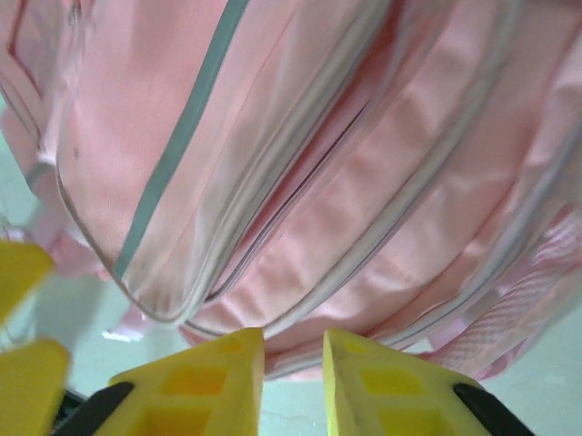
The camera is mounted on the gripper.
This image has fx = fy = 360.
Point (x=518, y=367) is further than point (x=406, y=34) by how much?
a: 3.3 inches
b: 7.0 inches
a

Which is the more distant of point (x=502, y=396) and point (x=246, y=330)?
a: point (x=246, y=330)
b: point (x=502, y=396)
b

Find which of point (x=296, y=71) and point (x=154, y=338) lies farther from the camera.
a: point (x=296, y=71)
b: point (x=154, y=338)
b

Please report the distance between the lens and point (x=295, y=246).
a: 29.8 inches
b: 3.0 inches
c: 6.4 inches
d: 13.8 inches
c

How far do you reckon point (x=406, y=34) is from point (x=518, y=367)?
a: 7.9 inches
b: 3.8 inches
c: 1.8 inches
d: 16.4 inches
a

